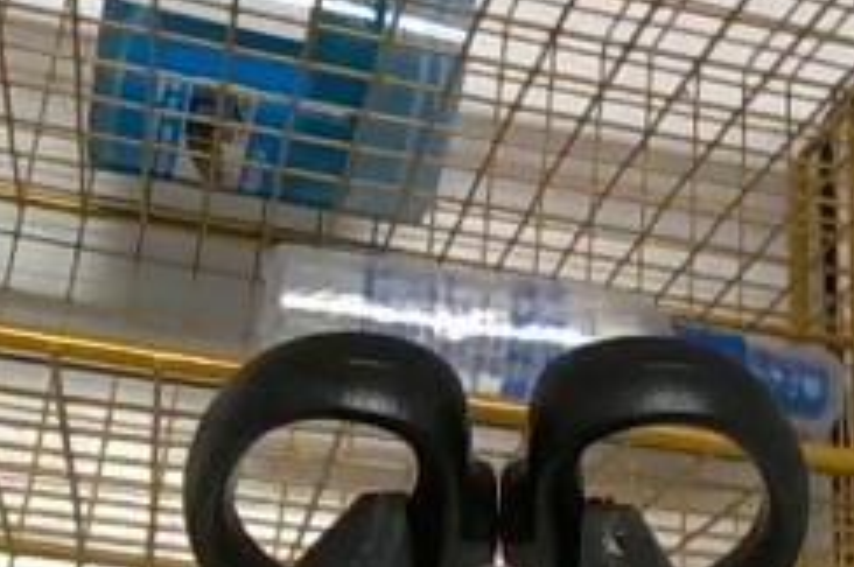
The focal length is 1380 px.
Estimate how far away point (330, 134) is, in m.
0.298
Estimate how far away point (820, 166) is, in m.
0.400
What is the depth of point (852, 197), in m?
0.390
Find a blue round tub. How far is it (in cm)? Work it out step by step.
Pixel: (288, 64)
Opposite edges: (102, 9), (461, 86)
Span in the image = sqrt((461 - 102)^2 + (86 - 9)^2) = 367 px
Physical span ≈ 7.4 cm
Depth = focal length * physical span / span in the image = 1380 * 7.4 / 367 = 27.8 cm
